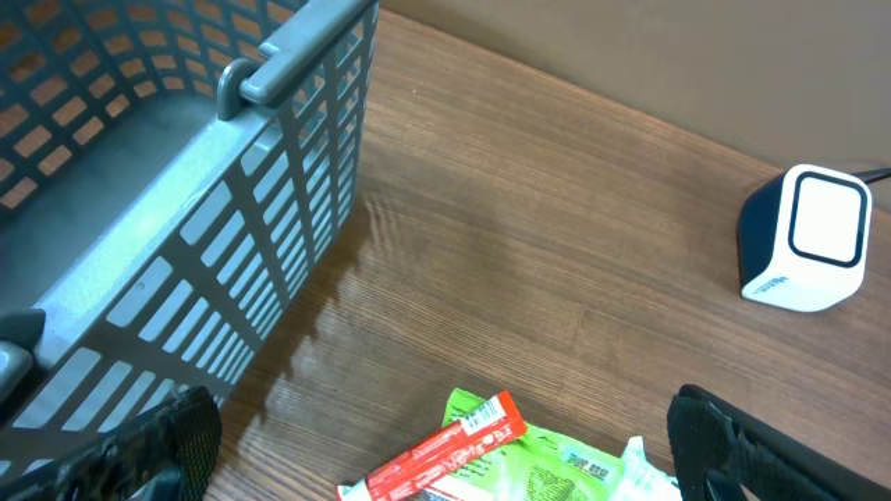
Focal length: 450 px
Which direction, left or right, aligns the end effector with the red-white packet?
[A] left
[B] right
B
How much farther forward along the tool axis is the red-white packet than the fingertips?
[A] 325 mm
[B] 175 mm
B
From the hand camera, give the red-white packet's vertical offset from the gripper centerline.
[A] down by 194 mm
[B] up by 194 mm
A
